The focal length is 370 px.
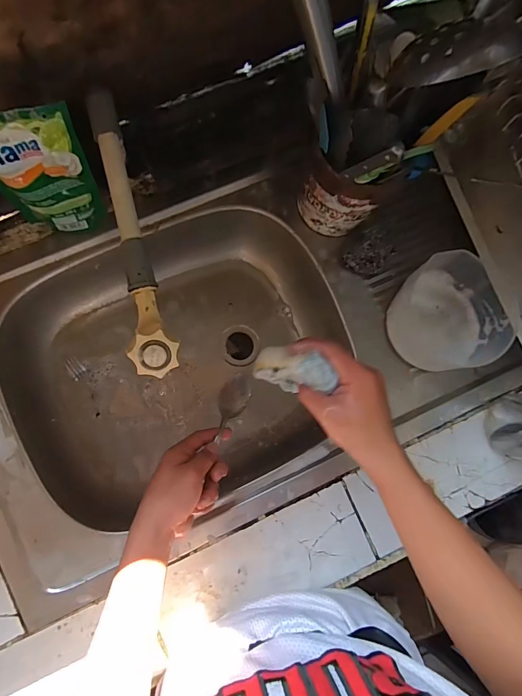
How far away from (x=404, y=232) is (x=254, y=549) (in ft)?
1.72

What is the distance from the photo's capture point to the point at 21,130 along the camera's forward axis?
37.2 centimetres

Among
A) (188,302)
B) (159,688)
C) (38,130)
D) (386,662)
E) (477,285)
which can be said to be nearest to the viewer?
(386,662)

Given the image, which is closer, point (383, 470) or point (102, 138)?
point (383, 470)

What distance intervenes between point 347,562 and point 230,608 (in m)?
0.17

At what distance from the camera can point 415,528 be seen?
0.34m

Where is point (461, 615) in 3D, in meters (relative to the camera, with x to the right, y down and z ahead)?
(0.175, 0.236, 0.321)

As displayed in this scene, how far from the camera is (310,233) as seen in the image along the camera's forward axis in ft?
1.92

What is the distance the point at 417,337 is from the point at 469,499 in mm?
236

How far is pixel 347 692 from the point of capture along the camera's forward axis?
0.23 metres

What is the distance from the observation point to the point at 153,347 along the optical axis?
338mm

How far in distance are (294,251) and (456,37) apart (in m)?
0.33

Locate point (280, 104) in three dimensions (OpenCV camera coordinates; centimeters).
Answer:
(2.3, -33.4, 56.5)

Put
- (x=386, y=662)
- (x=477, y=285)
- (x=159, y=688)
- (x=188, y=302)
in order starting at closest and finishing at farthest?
(x=386, y=662) < (x=159, y=688) < (x=477, y=285) < (x=188, y=302)

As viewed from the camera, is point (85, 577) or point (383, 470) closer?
point (383, 470)

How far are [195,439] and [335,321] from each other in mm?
278

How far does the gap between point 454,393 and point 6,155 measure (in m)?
0.63

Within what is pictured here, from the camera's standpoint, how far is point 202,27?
465 millimetres

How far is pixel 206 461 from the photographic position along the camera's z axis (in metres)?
0.40

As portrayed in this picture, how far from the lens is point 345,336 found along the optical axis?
0.56 meters

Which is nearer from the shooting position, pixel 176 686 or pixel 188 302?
pixel 176 686

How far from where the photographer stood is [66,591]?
41.6cm

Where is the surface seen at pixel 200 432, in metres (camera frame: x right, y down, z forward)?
(-0.074, 0.104, 0.437)
